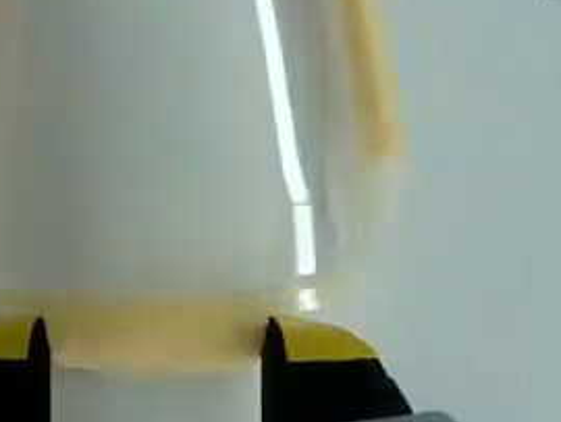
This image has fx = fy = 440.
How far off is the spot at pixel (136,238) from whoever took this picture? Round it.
Roughly 14 cm.

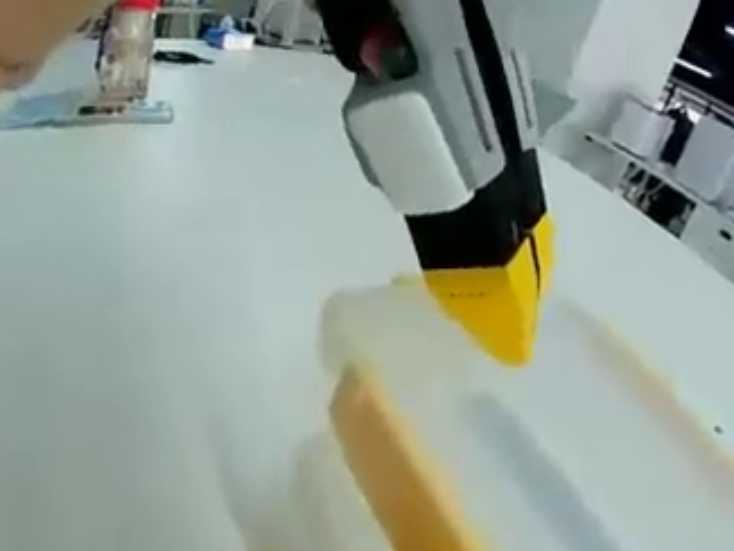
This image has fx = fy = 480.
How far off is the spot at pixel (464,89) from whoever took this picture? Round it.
Roughly 11 cm.

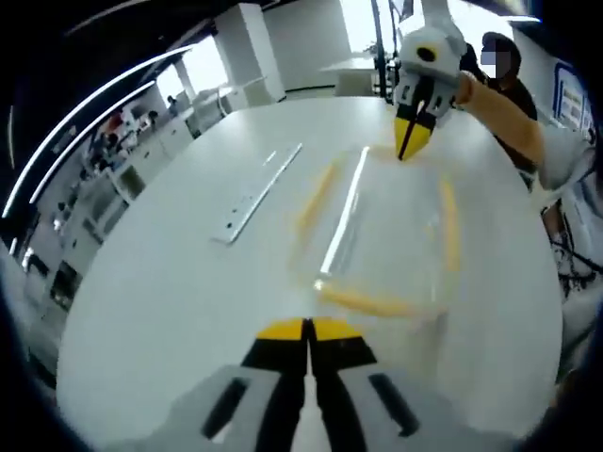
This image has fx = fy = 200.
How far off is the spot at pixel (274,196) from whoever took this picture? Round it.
Roughly 34 cm.

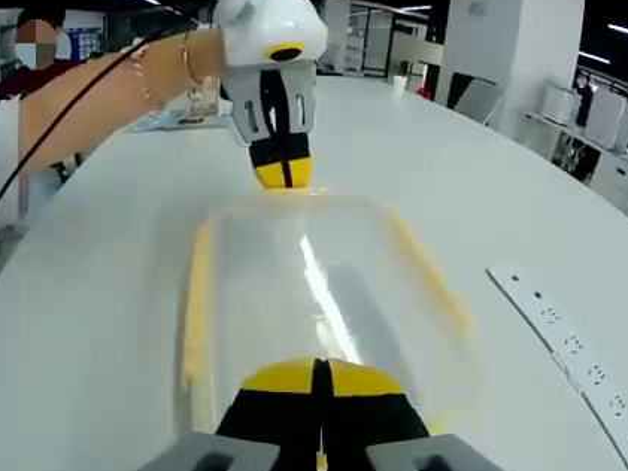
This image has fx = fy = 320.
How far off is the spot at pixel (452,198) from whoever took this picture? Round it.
Roughly 45 cm.

